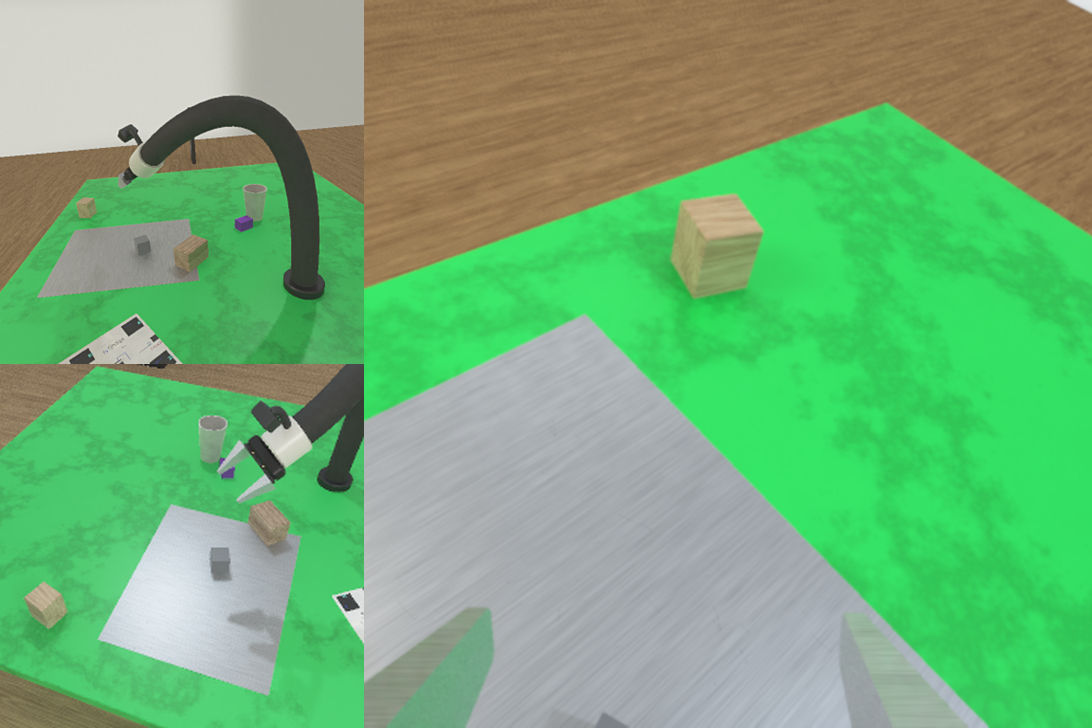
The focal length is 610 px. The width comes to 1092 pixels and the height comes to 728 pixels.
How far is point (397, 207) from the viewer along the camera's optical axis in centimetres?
147.1

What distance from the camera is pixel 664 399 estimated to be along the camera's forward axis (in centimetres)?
43.1

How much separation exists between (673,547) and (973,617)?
0.623 ft

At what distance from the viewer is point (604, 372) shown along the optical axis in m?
0.43

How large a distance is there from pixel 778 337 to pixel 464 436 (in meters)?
0.24

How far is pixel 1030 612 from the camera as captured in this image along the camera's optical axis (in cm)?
38.7

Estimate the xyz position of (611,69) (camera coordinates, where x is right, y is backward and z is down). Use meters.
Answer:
(-0.401, -2.102, -1.016)

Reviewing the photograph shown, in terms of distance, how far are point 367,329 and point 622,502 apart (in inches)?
8.52

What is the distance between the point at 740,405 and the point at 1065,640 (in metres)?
0.25

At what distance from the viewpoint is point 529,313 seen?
1.495 feet

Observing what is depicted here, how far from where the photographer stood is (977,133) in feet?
7.74

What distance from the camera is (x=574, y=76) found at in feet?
6.62

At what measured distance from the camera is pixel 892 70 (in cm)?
257.5

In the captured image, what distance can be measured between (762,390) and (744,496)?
0.09 meters

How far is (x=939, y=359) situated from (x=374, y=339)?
431mm

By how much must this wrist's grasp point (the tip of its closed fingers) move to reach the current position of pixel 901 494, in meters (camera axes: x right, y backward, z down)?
(0.132, -0.305, 0.038)

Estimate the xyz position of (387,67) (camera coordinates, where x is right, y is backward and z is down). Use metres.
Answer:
(-1.027, -1.832, -0.893)

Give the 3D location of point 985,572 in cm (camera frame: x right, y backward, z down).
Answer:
(16.7, -39.8, 13.6)

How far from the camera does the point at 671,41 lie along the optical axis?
232.5cm
